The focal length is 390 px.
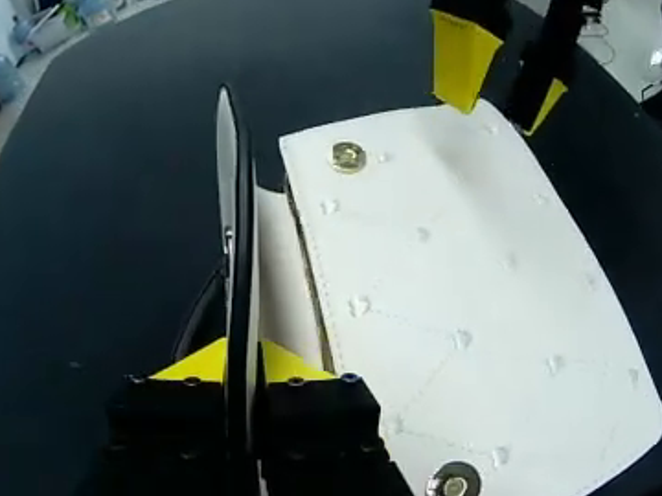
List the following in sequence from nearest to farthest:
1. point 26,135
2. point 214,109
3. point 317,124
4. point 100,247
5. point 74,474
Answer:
point 74,474
point 100,247
point 317,124
point 214,109
point 26,135

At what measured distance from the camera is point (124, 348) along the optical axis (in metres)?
0.22

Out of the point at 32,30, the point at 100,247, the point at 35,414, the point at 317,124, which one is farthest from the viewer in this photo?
the point at 32,30

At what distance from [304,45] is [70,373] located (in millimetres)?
378

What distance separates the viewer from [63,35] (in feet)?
8.72

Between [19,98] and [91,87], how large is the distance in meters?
3.05

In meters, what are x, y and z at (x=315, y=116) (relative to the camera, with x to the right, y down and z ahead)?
(-0.011, -0.108, 0.309)

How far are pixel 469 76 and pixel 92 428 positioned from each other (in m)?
0.29

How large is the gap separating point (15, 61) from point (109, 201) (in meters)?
4.10

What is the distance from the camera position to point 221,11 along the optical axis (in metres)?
0.47

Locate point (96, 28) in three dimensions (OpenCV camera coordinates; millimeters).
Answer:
(-2032, -1982, 2618)

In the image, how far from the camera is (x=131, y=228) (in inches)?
10.64

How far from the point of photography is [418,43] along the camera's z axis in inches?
13.80

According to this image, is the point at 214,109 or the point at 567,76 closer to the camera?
the point at 567,76

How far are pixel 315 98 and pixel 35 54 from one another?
415.1 cm

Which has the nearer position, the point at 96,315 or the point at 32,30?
the point at 96,315

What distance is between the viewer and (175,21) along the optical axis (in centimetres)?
49.3

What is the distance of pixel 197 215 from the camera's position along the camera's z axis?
0.879 ft

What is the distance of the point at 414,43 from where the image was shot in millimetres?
350

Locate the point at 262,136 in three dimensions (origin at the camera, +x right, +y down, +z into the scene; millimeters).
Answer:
(-55, -90, 304)

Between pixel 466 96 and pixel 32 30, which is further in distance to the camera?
pixel 32 30

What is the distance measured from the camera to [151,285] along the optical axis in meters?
0.24

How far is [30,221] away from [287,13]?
0.39 meters
